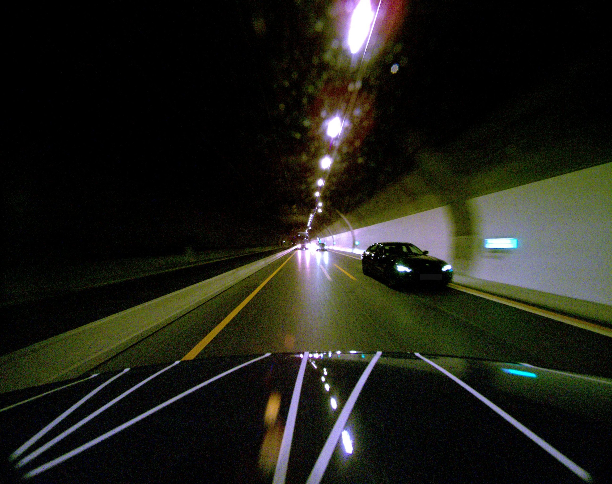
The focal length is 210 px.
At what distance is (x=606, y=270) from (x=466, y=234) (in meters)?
4.20

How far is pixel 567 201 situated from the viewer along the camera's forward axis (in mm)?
5268

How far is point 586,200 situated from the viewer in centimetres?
492

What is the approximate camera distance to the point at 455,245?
9437 millimetres

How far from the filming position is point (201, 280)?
1018 centimetres

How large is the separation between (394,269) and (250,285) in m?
5.63

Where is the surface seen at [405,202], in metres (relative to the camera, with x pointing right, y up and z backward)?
(5.78, 2.46, -12.56)

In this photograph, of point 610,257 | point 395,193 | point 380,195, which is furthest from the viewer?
point 380,195

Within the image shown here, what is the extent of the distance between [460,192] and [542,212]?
288 cm

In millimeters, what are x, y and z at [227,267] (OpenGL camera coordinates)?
(-5834, -1668, -15710)

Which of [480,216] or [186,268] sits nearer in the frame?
[480,216]

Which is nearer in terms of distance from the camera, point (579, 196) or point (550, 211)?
point (579, 196)

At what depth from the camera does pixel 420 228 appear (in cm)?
1220

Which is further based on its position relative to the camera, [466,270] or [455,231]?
[455,231]

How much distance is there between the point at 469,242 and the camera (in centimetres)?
865

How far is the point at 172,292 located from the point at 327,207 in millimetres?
25485

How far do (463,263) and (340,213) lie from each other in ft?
67.0

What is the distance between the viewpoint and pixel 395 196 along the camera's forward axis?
1327 cm

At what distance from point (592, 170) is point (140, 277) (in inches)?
655

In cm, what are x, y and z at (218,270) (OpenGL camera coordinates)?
(-574, -167, -1387)

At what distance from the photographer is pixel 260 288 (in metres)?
7.93

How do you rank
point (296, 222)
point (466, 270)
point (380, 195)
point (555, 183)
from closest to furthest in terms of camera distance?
1. point (555, 183)
2. point (466, 270)
3. point (380, 195)
4. point (296, 222)

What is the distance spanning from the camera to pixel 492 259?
751cm
